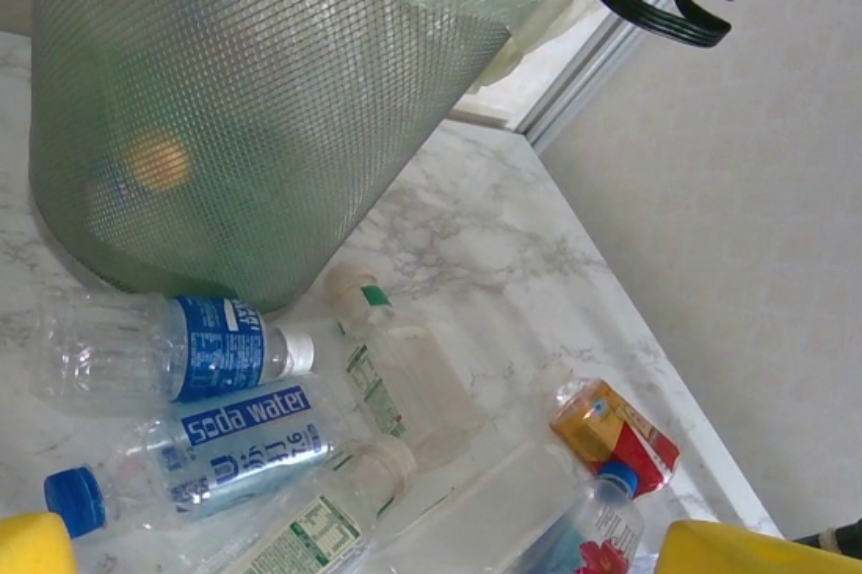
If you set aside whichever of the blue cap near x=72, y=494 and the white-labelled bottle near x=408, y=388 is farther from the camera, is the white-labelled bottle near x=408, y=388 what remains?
no
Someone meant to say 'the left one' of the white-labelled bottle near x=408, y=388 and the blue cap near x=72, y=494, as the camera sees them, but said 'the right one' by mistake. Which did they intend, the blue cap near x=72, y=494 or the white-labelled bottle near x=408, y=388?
the blue cap
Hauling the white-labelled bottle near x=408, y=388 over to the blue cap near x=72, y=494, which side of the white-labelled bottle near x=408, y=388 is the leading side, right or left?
left
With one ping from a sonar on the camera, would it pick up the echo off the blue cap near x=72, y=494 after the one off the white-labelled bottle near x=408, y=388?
no
